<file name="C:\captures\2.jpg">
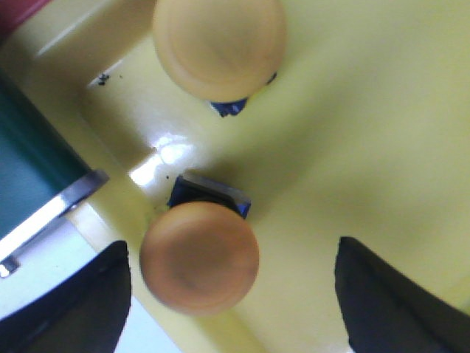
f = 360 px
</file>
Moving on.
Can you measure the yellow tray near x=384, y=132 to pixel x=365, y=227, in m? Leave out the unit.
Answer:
0.051
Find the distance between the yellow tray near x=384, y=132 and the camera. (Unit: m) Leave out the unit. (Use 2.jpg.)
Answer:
0.190
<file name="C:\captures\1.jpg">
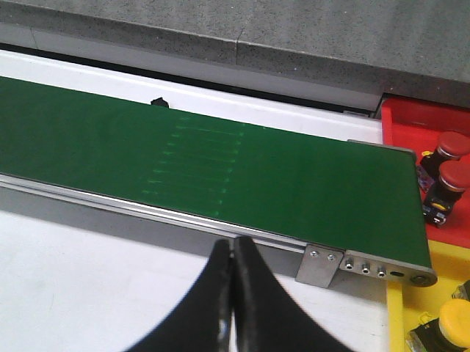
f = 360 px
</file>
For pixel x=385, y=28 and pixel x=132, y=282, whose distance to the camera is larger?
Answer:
pixel x=385, y=28
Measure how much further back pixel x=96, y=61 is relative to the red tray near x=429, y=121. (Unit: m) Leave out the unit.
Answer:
0.090
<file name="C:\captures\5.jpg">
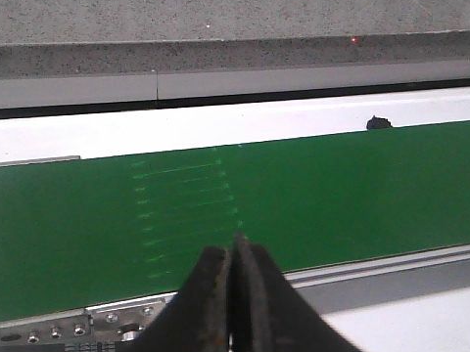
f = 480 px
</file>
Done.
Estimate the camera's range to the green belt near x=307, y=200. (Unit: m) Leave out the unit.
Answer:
0.409
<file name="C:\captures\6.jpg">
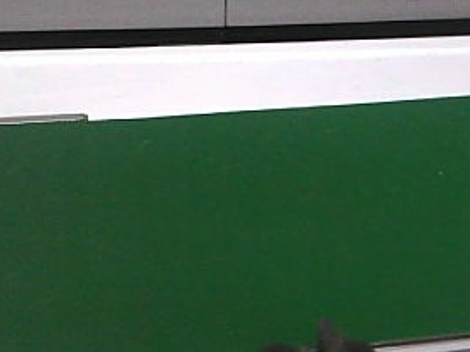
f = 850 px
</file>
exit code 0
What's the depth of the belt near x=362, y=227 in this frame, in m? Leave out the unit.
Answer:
0.371
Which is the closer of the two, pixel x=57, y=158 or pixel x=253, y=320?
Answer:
pixel x=253, y=320
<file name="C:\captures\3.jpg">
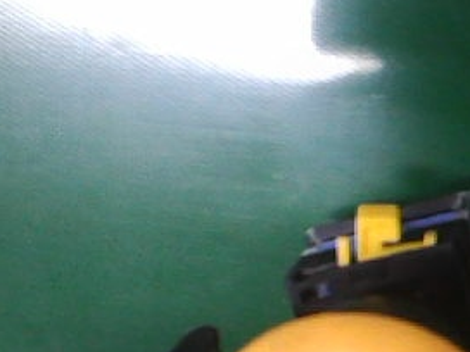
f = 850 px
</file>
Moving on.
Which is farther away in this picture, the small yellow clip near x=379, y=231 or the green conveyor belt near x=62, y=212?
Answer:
green conveyor belt
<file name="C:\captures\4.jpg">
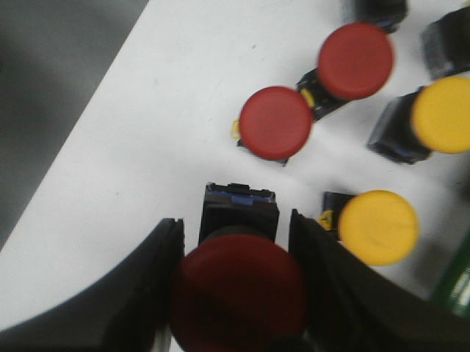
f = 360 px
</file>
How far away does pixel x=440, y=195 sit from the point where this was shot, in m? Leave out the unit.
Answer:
0.249
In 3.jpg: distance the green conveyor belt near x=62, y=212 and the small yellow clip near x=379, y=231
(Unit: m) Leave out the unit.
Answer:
0.072
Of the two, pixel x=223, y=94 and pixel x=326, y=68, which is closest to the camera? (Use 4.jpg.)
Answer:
pixel x=326, y=68
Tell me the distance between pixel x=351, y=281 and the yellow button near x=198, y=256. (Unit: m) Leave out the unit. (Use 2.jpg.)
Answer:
0.046
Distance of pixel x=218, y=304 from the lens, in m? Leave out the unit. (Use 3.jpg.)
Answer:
0.168
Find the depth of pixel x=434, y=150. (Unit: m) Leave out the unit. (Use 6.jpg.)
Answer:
0.409
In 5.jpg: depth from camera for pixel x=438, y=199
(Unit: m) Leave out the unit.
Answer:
0.421
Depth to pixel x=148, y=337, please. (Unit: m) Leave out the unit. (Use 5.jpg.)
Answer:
0.074
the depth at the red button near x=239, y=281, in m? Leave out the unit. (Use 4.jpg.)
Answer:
0.095
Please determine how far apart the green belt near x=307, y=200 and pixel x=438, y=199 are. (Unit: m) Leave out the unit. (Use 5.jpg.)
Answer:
0.115
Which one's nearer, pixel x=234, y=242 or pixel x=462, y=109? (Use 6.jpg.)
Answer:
pixel x=234, y=242
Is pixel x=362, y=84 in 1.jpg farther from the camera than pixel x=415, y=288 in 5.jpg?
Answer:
yes
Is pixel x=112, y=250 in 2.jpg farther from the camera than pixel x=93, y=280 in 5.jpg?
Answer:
no
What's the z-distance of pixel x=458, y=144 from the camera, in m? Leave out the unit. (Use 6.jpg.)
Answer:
0.413
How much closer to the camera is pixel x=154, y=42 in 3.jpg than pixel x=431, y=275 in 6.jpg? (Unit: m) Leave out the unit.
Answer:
0.190
